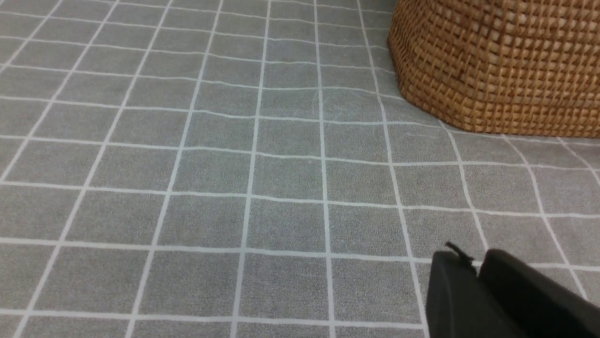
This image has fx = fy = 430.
[request] Distance of pixel 193,207 from the lens? Use m. Round it.
[reply] About 0.26 m.
[request] Could you figure out which of pixel 481,320 and pixel 239,278 is farther away?
[reply] Pixel 239,278.
[request] Is pixel 129,266 more in the foreground than pixel 452,150? Reply YES or NO.
[reply] YES.
[request] What's the depth to pixel 158,196? Use m. Round it.
[reply] About 0.26 m.
[request] I want to know how far pixel 452,150 is from pixel 523,145. Use m. Round it.
[reply] About 0.06 m.
[request] From where this photo was taken, how far away is pixel 523,145? Use m. Round it.
[reply] About 0.34 m.
